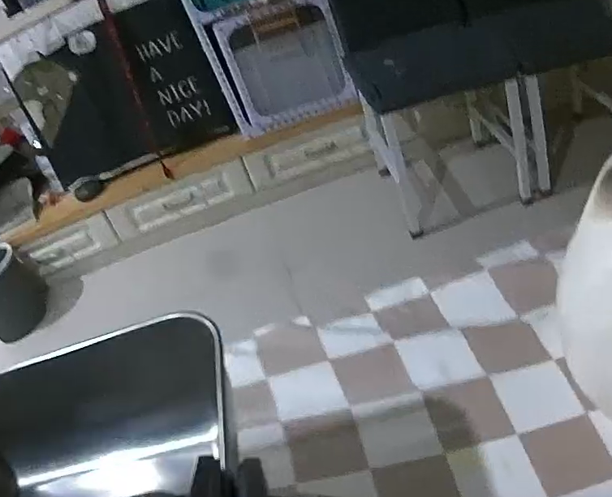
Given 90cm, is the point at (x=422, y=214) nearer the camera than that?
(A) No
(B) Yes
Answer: A
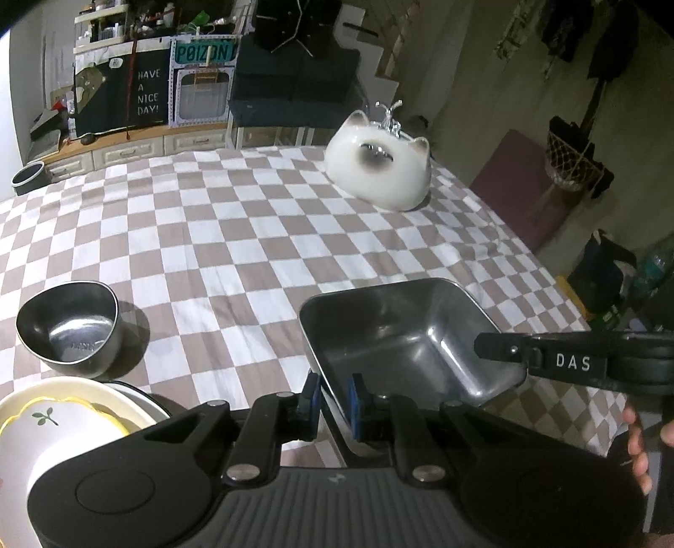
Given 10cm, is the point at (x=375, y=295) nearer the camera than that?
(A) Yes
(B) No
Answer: B
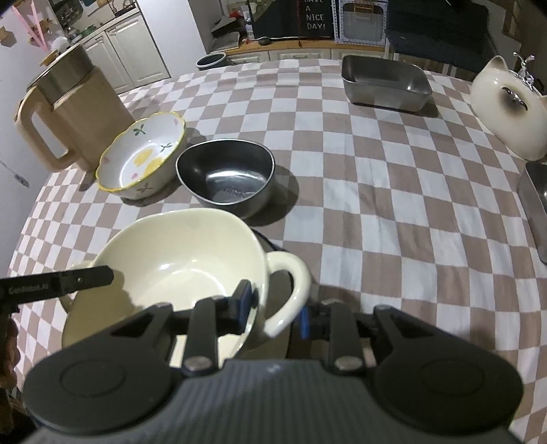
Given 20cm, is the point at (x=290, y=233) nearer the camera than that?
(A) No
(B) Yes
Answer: A
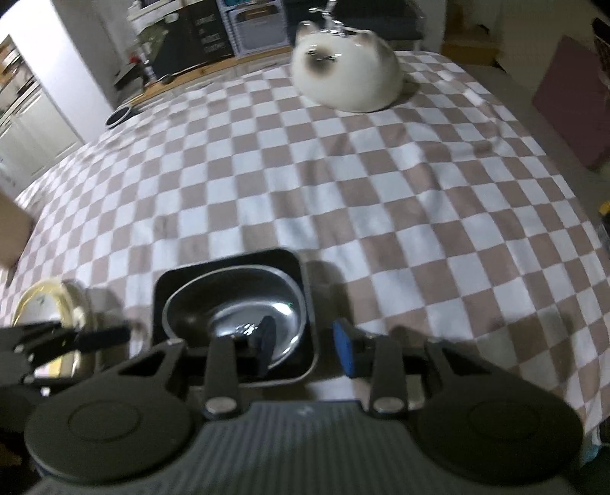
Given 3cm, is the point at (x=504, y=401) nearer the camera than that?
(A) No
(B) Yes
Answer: A
